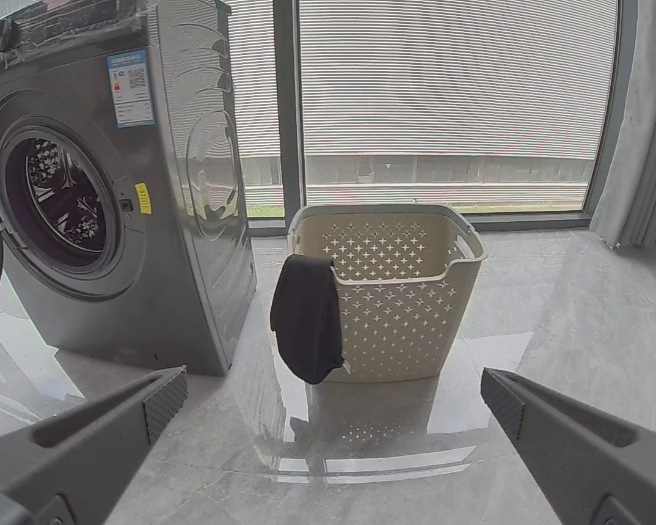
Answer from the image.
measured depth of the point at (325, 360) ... 58 centimetres
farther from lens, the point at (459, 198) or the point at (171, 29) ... the point at (459, 198)
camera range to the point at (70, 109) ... 39 centimetres
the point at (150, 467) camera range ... 55 centimetres
